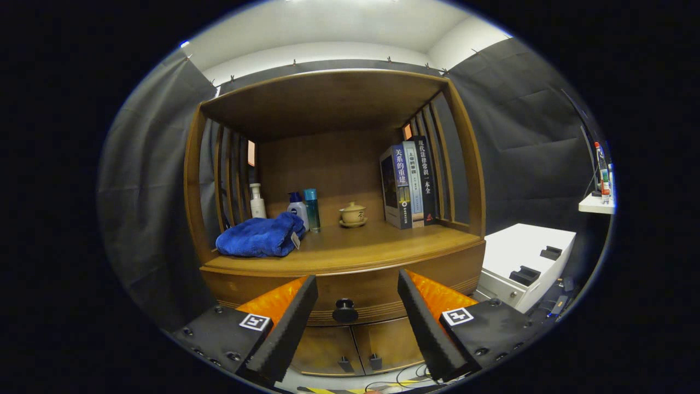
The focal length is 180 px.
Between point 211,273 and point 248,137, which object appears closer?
point 211,273

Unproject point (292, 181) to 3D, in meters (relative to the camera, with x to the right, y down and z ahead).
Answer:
(-0.223, -0.093, 0.622)

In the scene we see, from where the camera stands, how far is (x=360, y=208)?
21.80 inches

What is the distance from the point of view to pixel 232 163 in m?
0.410

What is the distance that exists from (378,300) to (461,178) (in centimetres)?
106.4

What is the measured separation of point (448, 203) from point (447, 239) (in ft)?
0.384

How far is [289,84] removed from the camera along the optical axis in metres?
0.269

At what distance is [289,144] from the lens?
613mm

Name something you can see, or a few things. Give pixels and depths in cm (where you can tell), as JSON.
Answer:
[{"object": "white shelf", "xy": [594, 203]}, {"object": "folded blue towel", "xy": [262, 236], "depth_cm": 30.9}, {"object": "white pump bottle", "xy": [257, 201], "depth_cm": 50.2}, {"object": "blue-capped white bottle", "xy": [298, 208], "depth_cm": 53.7}, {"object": "countertop", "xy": [377, 241], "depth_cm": 38.9}, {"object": "small lidded tea cup", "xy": [353, 214], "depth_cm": 54.9}]

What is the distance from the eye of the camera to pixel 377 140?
0.641m

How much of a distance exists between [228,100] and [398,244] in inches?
20.38

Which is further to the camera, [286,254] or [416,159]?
[416,159]

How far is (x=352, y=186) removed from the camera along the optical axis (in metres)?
0.642

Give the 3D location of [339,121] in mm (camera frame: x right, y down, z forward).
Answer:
(-46, -308, 522)

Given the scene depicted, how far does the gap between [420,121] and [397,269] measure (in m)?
0.478

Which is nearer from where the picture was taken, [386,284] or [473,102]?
[386,284]

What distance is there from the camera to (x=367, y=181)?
646mm

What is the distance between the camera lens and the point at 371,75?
0.900ft
